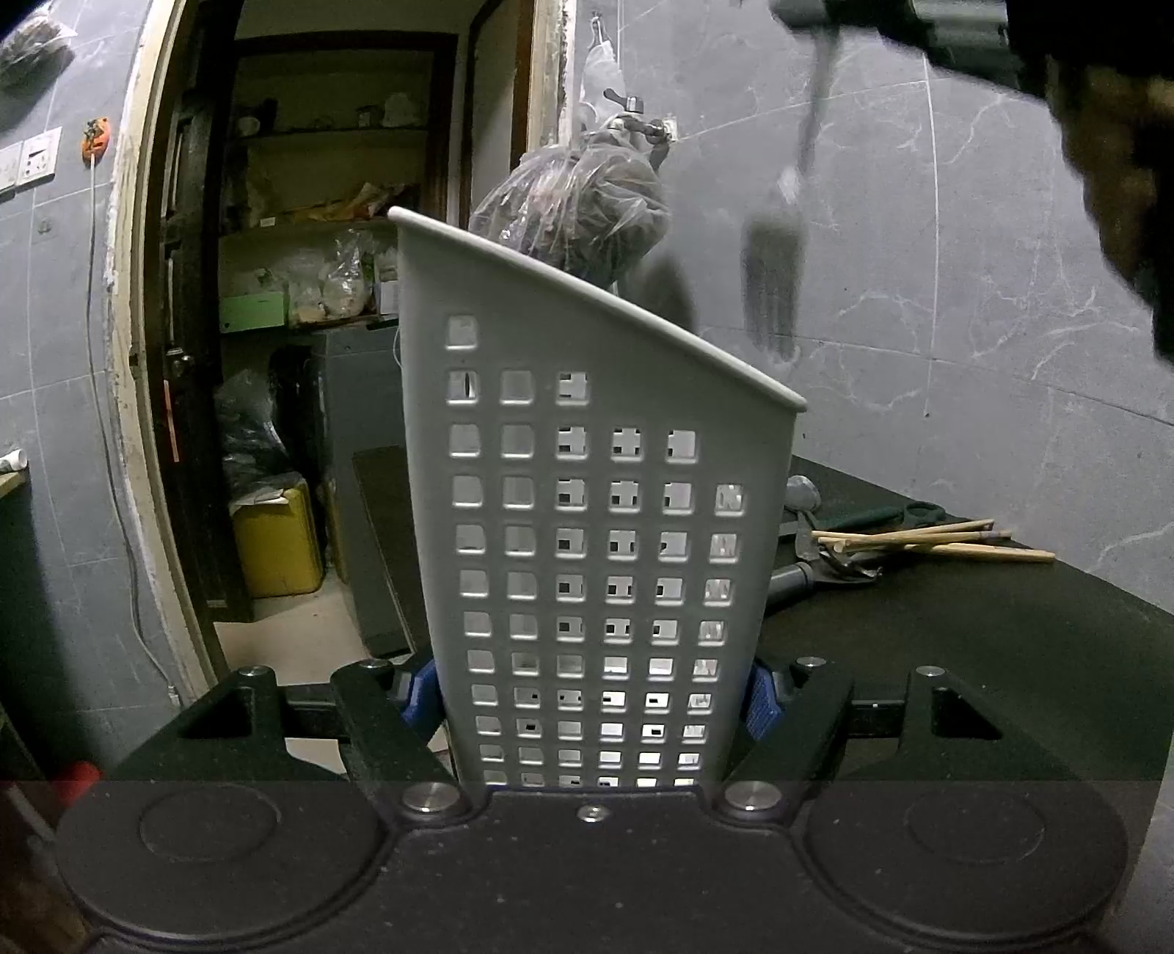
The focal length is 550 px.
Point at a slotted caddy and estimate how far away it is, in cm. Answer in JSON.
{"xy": [596, 465], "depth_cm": 9.1}
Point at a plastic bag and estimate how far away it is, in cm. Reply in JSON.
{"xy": [588, 213], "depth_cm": 58.7}
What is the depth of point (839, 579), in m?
0.323
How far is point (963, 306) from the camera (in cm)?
40.5
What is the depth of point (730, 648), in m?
0.102
